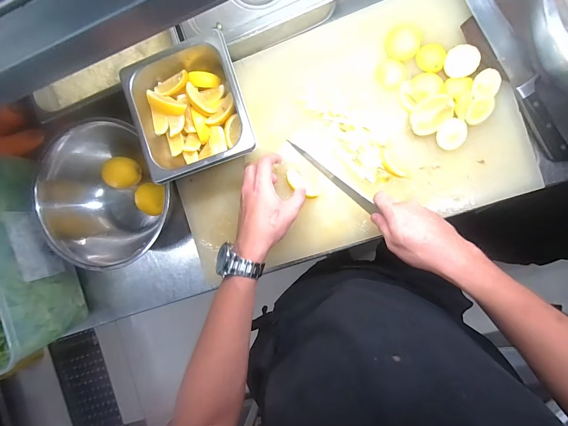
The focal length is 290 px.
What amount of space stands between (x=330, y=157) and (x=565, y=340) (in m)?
0.346

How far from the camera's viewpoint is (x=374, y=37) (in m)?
0.461

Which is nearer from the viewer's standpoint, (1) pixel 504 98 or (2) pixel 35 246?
(1) pixel 504 98

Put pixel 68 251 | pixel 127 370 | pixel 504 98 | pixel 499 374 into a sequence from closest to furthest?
pixel 499 374
pixel 504 98
pixel 68 251
pixel 127 370

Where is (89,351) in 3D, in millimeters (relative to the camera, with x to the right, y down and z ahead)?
(-1074, 767, 1599)

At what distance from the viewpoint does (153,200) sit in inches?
18.92

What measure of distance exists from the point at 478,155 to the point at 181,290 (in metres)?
0.554

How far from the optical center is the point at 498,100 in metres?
0.423

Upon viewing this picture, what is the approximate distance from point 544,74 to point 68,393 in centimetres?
228.5

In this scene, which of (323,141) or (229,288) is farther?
(323,141)

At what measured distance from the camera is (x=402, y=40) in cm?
44.7

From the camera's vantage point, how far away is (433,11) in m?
0.438

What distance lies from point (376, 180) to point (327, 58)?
21.6 cm

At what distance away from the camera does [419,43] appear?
440 mm

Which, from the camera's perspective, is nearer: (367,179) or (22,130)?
(367,179)

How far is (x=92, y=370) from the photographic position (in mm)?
1606

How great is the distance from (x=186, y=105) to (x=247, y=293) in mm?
292

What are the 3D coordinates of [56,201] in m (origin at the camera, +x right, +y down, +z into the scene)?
(-0.387, -0.019, 0.494)

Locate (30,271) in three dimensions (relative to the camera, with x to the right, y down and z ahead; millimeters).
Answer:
(-411, 95, 471)

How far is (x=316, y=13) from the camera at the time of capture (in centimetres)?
45.3

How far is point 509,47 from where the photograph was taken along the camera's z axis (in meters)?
0.422

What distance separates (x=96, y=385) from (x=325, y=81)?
6.439 ft

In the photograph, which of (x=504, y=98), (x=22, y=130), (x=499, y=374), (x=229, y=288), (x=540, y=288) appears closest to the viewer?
(x=499, y=374)
